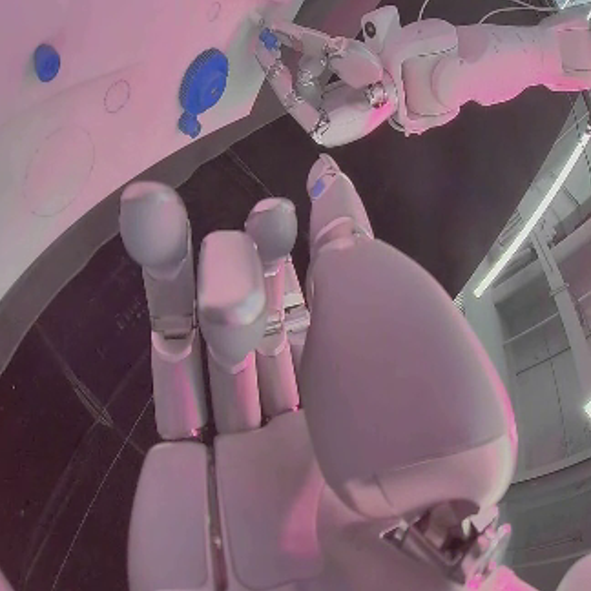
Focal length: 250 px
**Question:** In this picture, how far from the camera is the spot at pixel (x=551, y=342)?
A: 146 cm
B: 218 cm
**Answer:** A

**Question:** In this picture, how far from the camera is the spot at pixel (x=238, y=70)?
A: 26 cm
B: 15 cm
**Answer:** A

**Question:** In this picture, how far from the camera is the spot at pixel (x=192, y=99)?
A: 20 cm
B: 10 cm
C: 14 cm
**Answer:** A

